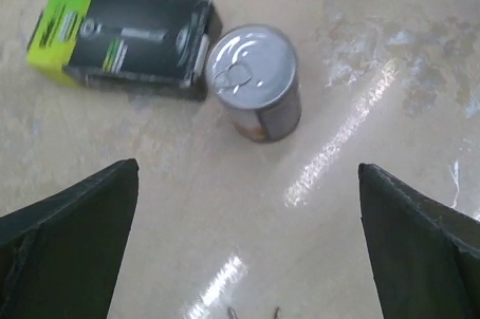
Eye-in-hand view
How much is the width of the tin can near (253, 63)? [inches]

2.7 inches.

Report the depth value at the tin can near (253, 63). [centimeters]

33.2 centimeters.

